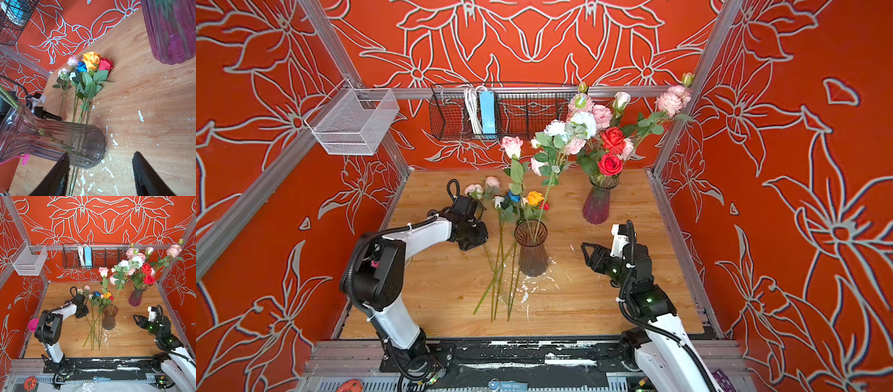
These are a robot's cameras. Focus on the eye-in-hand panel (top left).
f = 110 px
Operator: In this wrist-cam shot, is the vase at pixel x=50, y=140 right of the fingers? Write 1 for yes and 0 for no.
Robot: 0
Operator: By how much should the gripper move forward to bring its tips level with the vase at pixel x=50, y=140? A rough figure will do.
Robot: Projected onto the approach axis, the distance from the fingertips to the vase at pixel x=50, y=140 comes to 0.08 m.
